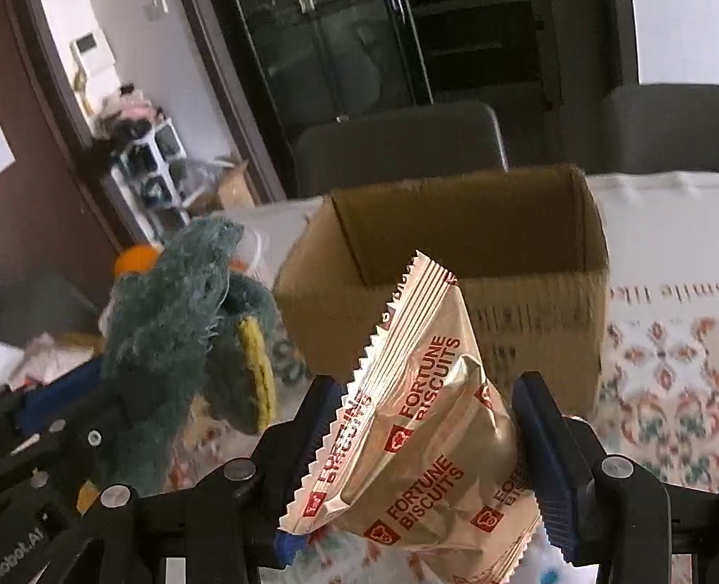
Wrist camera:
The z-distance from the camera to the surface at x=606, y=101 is 0.57 m.
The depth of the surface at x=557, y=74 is 1.38 m.
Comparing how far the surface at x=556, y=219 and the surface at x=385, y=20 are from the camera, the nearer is the surface at x=556, y=219.
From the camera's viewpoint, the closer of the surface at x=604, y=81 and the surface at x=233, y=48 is the surface at x=604, y=81.
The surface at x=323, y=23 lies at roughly 1.43 m from the camera.
